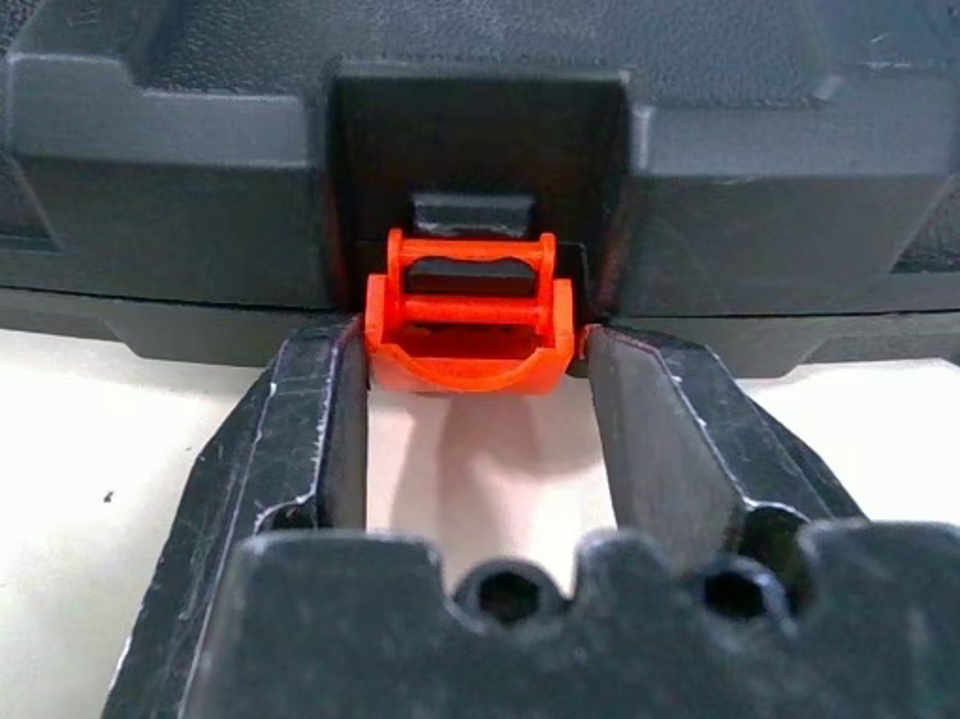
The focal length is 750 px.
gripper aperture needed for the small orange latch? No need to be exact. 27 mm
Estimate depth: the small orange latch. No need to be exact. 100 mm
